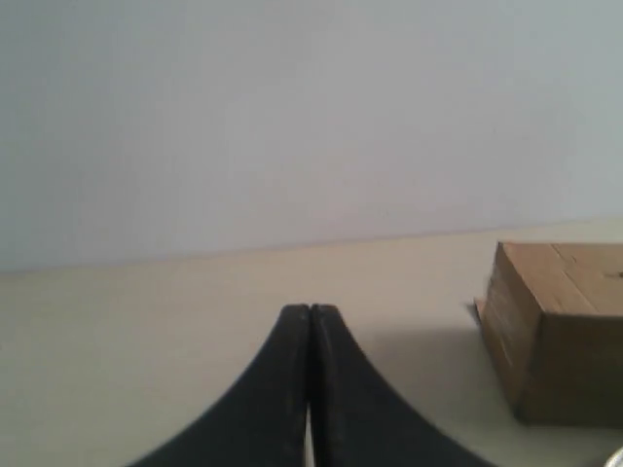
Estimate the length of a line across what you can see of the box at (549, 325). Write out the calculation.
Real size ≈ 16.2 cm
Endpoints: (549, 243), (549, 424)
Size in pixels = 424 - 243 = 181 px
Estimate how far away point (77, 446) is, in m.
0.385
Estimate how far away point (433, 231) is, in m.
0.751
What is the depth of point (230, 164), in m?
0.671
